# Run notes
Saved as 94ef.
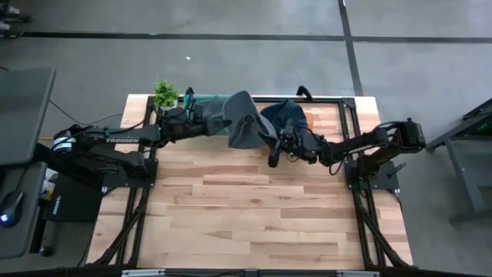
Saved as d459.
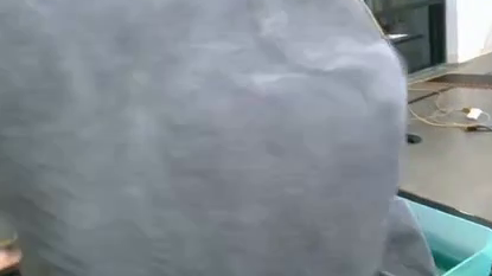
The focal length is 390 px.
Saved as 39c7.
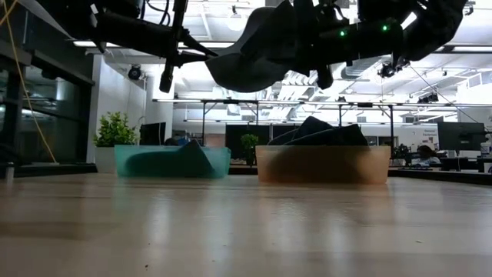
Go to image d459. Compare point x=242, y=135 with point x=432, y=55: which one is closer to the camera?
Point x=242, y=135

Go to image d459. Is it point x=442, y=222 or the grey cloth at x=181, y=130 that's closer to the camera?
The grey cloth at x=181, y=130

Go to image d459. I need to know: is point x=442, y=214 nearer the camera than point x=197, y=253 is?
No

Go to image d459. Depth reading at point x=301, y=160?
5.8 centimeters

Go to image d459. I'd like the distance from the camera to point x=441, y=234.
39.6 centimeters

